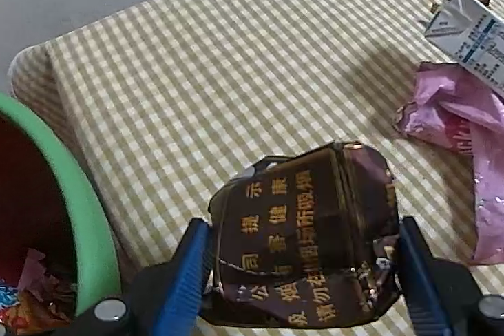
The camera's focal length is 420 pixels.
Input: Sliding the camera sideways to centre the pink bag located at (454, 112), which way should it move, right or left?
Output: Right
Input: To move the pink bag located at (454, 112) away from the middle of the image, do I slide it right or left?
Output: Right
